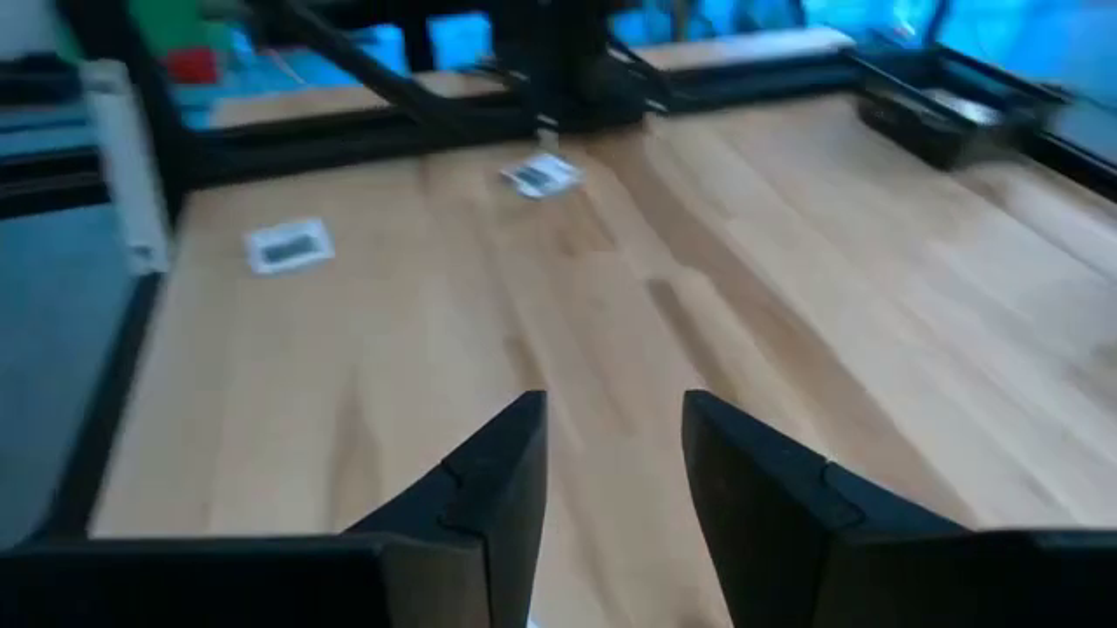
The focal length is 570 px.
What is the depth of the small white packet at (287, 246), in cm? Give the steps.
Real size ≈ 5.6 cm
Opposite edges: (248, 254), (329, 238)
Size in the image = sqrt((329 - 248)^2 + (254 - 238)^2) = 83 px
Distance from the camera = focal length * real size / size in the image = 570 * 5.6 / 83 = 38.5 cm
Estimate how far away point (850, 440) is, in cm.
29.7
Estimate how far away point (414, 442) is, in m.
0.30
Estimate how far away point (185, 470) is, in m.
0.28
